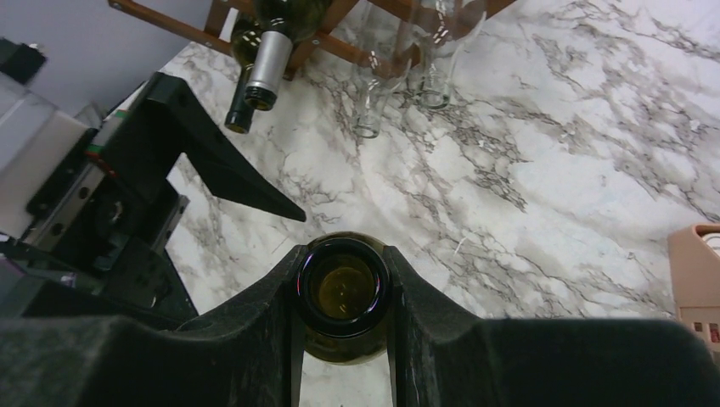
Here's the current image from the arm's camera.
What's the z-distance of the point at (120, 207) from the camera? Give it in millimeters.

Approx. 199 mm

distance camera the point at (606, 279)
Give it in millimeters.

Approx. 350 mm

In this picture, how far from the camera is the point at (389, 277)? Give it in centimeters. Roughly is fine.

Approx. 12 cm

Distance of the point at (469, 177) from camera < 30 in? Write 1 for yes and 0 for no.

1

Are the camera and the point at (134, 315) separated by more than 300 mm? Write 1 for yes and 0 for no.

0

